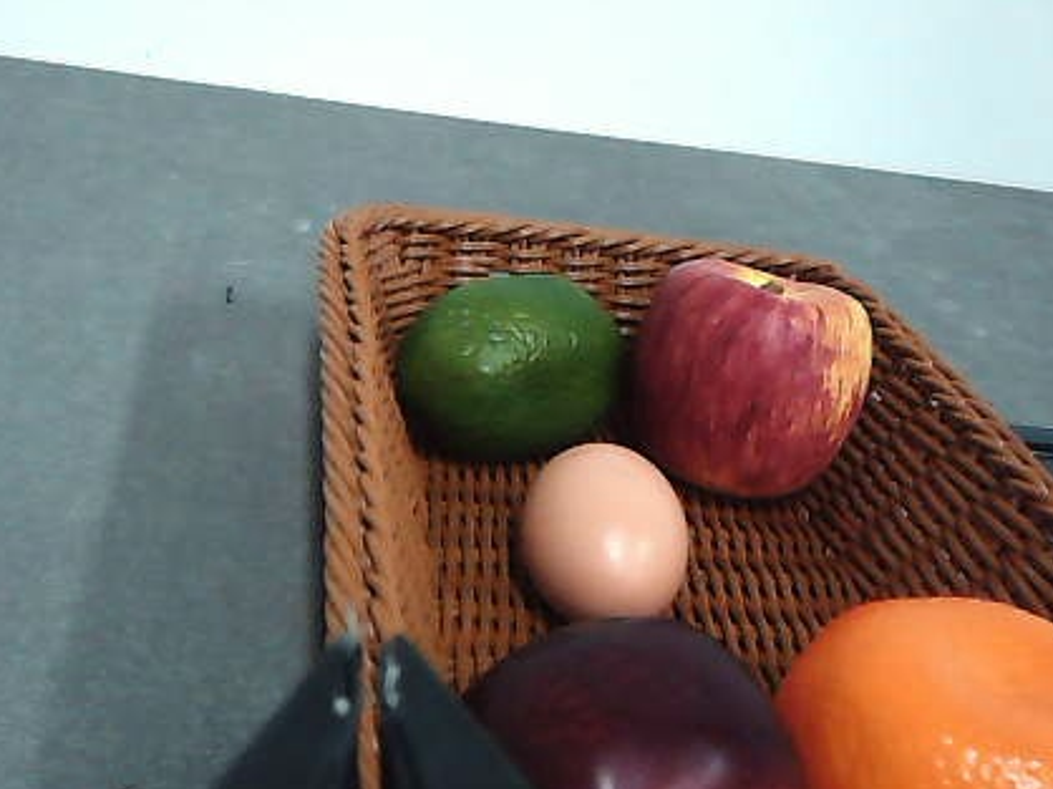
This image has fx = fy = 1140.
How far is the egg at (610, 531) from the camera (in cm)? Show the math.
True size ≈ 4.4 cm
Opposite edges: (517, 531), (688, 531)
Size in pixels = 688 - 517 = 171 px
Distance from the camera = focal length · true size / size in pixels = 1140 · 4.4 / 171 = 29.3 cm
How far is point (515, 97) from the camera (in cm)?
72.2
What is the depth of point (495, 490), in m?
0.36
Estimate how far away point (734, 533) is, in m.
0.36
